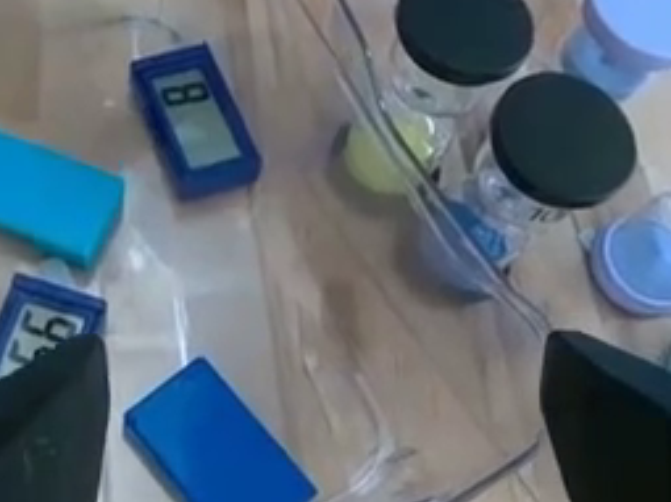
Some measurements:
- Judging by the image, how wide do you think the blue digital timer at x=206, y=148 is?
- about 36 mm
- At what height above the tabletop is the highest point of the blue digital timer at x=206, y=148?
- about 16 mm
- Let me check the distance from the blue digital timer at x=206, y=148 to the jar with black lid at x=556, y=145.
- about 138 mm
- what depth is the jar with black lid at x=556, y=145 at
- about 261 mm
